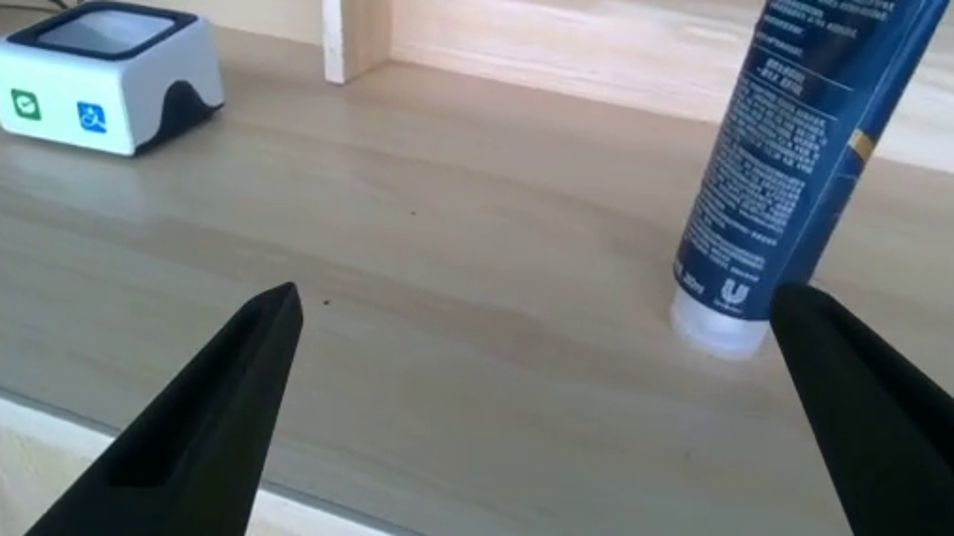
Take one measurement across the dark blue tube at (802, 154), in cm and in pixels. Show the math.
Physical size ~ 5.6 cm
Edge pixels: (724, 115), (854, 180)
Apparent size = sqrt((854 - 724)**2 + (180 - 115)**2) = 145 px
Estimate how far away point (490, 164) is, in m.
0.429
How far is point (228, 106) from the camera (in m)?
0.467
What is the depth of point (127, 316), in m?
0.264
